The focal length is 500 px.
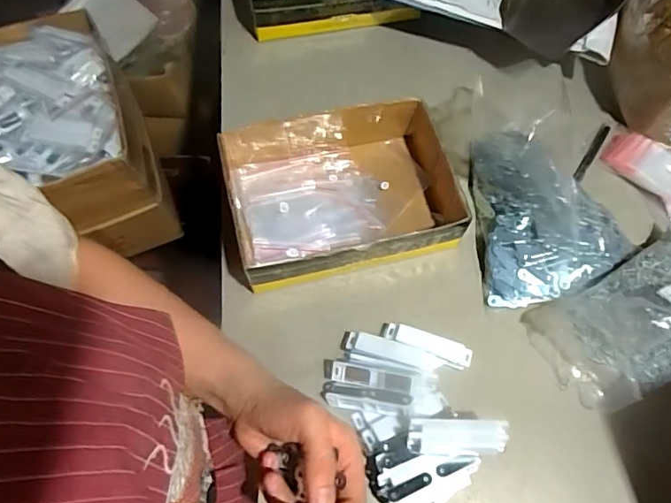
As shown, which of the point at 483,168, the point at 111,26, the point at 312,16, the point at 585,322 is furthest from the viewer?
the point at 111,26

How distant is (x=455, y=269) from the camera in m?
0.59

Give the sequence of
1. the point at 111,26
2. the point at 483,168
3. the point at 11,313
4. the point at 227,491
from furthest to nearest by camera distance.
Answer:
the point at 111,26, the point at 483,168, the point at 227,491, the point at 11,313

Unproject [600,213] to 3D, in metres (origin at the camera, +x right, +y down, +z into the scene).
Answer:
(0.323, -0.046, 0.594)

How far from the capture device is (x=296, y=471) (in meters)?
0.35

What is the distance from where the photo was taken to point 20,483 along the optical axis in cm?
21.4

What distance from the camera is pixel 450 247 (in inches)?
23.01

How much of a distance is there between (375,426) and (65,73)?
0.65 meters

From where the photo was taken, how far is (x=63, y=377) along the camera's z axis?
0.811ft

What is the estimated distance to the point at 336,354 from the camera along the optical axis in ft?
1.80

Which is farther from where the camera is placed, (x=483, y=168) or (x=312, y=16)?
(x=312, y=16)

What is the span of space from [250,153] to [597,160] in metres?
0.45

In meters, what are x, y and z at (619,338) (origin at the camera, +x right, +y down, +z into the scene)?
(0.314, 0.096, 0.540)

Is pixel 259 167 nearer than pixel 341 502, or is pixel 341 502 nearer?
pixel 341 502

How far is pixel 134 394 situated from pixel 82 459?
0.164 feet

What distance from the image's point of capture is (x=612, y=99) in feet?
2.28

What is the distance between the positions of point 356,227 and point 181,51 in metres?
0.62

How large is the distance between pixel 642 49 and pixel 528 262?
1.058ft

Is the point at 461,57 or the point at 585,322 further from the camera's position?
the point at 461,57

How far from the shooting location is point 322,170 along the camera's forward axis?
621 millimetres

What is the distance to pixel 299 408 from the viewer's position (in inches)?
14.33

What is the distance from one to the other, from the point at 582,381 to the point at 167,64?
2.872 ft

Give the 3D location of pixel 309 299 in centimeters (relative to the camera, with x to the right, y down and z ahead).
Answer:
(-2.9, 5.4, 57.1)
